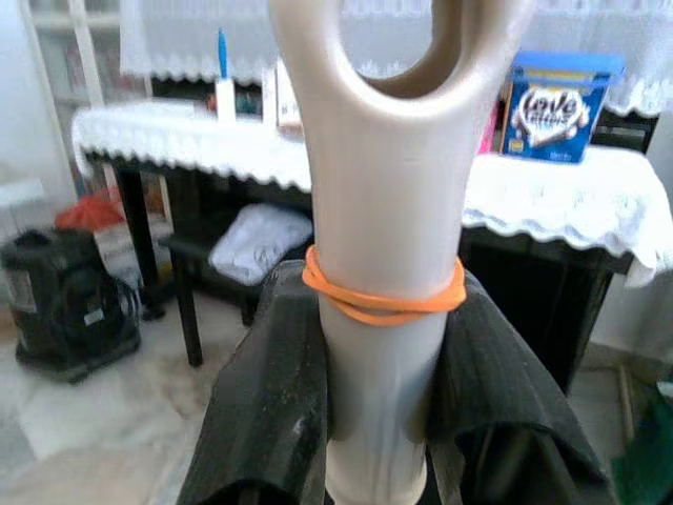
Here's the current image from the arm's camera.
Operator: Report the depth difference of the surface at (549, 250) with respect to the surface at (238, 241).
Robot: -26.1 cm
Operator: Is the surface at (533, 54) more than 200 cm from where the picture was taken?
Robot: No
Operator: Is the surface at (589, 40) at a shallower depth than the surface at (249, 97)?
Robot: Yes
